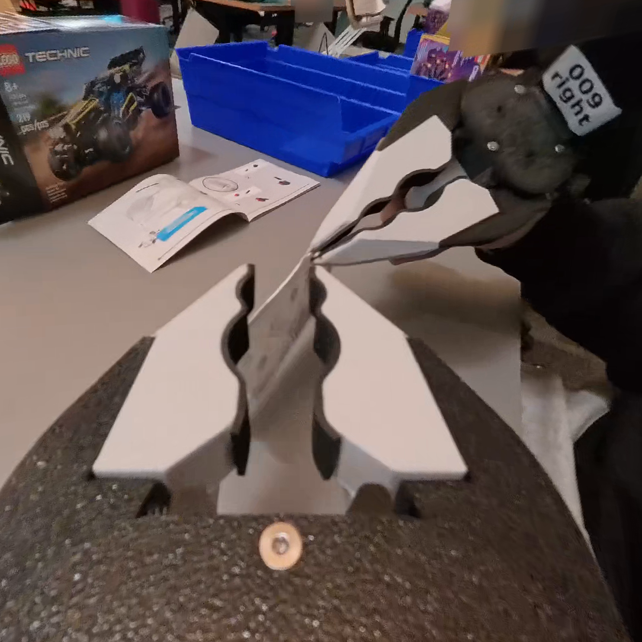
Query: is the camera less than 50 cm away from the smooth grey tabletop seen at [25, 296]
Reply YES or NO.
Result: YES
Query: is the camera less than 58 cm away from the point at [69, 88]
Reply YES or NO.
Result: YES
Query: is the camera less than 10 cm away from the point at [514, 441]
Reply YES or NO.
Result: YES
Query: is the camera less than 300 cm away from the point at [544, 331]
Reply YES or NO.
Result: YES
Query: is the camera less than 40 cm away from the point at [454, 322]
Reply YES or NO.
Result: YES
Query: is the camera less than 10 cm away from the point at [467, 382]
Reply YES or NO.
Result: NO
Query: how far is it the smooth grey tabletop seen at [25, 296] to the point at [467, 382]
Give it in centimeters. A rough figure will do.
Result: Roughly 34 cm in a straight line.
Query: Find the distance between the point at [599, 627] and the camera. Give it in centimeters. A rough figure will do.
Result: That's 5 cm.
